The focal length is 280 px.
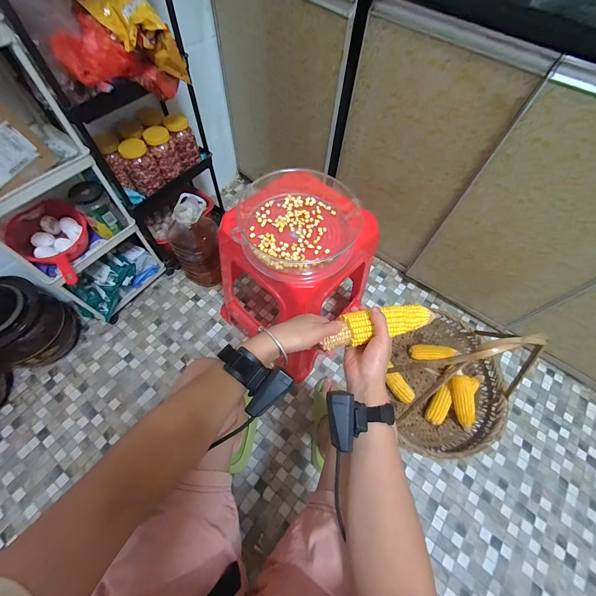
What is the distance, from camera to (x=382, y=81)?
69.2 cm

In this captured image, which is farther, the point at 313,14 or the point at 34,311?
the point at 34,311

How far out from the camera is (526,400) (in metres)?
0.932

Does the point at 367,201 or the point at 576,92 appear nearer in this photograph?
the point at 576,92

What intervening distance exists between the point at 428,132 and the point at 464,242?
13.35 inches

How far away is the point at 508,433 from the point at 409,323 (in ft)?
2.550

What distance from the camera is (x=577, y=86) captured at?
0.494 meters

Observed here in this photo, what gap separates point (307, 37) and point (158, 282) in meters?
0.904

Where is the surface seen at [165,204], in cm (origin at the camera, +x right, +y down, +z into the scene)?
(-51.0, -35.9, 107.0)

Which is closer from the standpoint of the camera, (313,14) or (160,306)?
(313,14)

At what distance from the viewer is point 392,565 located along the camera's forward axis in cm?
28.8

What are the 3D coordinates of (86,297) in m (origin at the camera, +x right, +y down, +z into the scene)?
(-0.677, -0.002, 0.886)

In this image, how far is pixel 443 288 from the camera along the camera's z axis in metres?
1.023

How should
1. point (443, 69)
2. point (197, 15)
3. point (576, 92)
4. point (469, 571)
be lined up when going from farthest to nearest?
point (197, 15), point (469, 571), point (443, 69), point (576, 92)

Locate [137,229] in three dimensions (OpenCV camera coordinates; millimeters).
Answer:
(-501, -215, 866)

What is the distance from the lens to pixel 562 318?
2.806 feet

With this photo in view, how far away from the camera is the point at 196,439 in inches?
12.58

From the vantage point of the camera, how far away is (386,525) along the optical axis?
306 mm

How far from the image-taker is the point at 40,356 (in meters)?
0.805

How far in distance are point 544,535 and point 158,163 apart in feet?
4.995

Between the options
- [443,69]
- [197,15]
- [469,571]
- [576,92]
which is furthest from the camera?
[197,15]

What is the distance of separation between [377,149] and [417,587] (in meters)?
0.922
